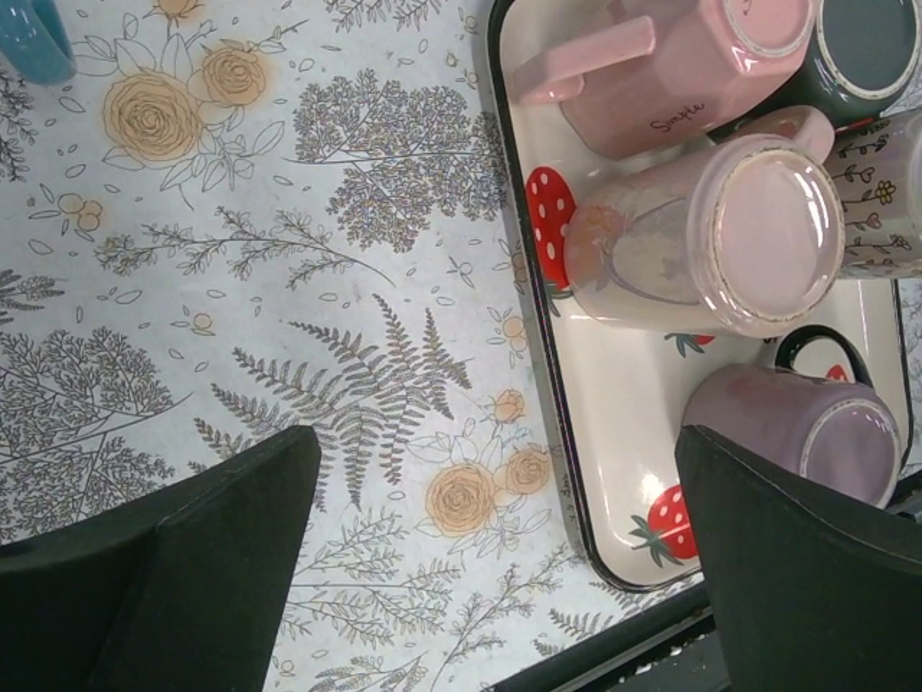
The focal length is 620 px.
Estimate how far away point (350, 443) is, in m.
0.32
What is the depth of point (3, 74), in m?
0.26
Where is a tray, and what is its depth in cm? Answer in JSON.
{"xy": [627, 374], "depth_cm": 36.7}
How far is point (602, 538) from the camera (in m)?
0.37
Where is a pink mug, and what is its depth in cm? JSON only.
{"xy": [674, 64], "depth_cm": 26.1}
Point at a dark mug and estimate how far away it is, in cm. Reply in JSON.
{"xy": [860, 58], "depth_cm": 30.1}
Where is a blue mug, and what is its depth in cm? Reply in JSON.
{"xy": [51, 65], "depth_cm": 20.1}
